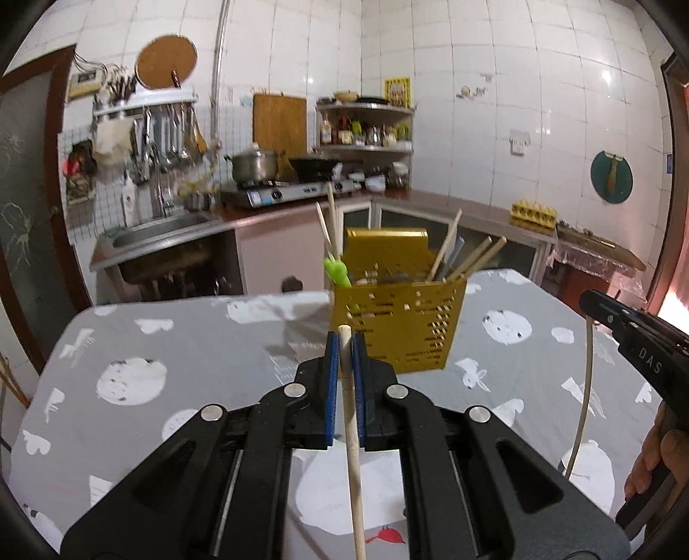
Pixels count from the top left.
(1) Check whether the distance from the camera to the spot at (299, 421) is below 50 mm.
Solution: No
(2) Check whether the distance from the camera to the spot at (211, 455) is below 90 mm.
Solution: Yes
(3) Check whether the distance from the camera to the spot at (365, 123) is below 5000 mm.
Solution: Yes
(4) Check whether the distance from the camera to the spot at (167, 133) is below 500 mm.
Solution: No
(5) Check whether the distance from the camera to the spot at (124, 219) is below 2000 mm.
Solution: Yes
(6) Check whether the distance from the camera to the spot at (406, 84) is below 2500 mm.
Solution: Yes
